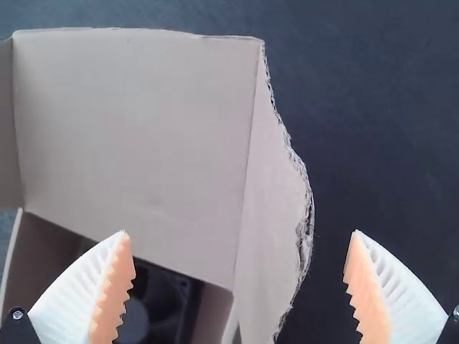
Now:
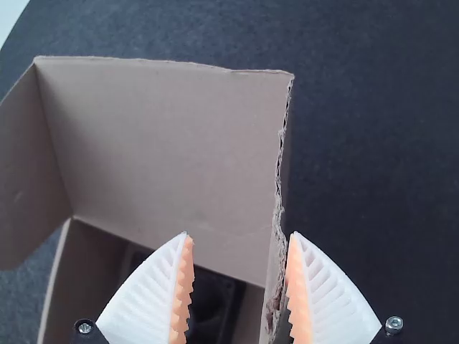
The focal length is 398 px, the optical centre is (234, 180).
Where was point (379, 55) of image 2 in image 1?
[348, 46]
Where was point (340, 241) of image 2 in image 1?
hidden
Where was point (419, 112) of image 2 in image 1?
[390, 105]
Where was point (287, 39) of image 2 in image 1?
[252, 29]
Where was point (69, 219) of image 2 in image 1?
[21, 210]
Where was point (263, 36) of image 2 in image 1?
[227, 26]
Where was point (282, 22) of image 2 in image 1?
[247, 13]
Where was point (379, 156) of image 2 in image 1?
[346, 150]
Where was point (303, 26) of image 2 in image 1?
[269, 17]
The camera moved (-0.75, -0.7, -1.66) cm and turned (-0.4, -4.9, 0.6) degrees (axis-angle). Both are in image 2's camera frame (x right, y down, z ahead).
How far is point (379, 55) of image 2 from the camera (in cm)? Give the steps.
In image 1: (348, 46)
Lens distortion: too large to triangulate
Depth ≈ 33.6 cm
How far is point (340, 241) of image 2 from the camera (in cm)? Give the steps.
In image 1: hidden, so can't triangulate
Depth ≈ 30.2 cm
